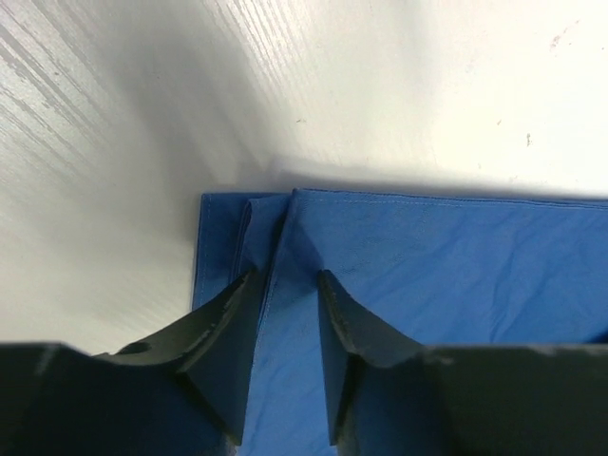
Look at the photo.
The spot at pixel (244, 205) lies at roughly 130 mm from the camera.
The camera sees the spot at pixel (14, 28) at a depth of 87 mm.
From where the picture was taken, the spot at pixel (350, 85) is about 121 mm away.
